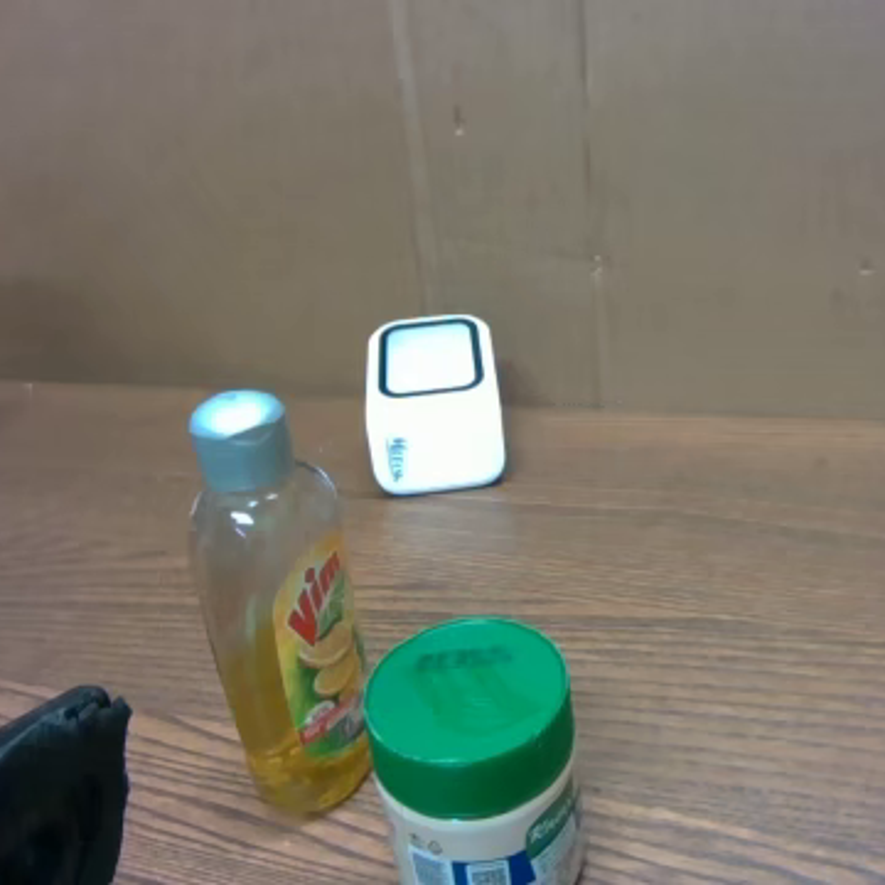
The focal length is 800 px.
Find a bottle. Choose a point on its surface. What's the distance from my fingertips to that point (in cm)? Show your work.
Where the fingertips would meet: at (541, 731), depth ≈ 9.5 cm
Bottle: at (269, 566), depth ≈ 27.1 cm
Ahead = object depth - fingertip depth = 27.1 - 9.5 = 17.6 cm
Right of the fingertips ≈ -9.3 cm
Down from the fingertips ≈ 0.9 cm
Distance = √(ahead² + right² + down²) = √(17.6² + (-9.3)² + 0.9²) = 19.9 cm
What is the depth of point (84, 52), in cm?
67.8
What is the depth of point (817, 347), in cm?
58.4
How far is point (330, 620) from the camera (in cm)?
29.1
